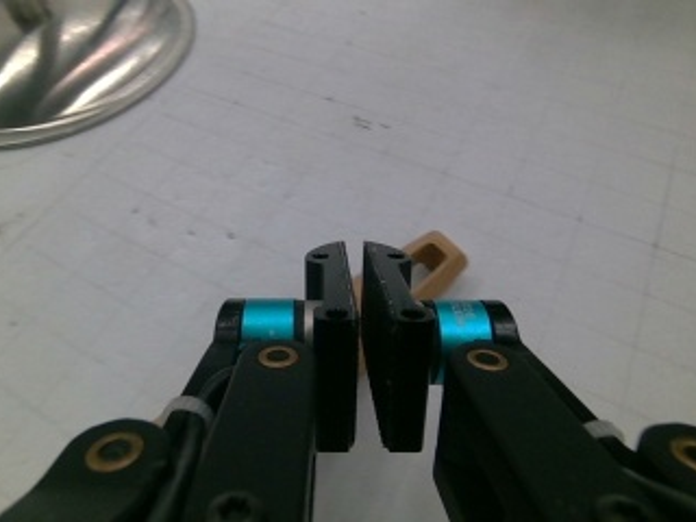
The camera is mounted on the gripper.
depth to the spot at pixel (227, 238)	6.4 in
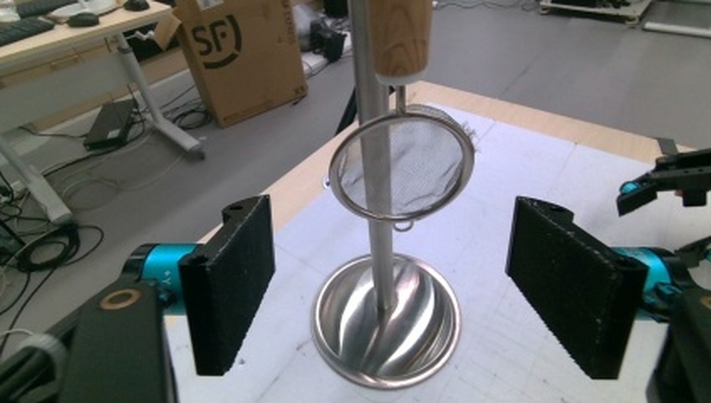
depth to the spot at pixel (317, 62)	87.8 in
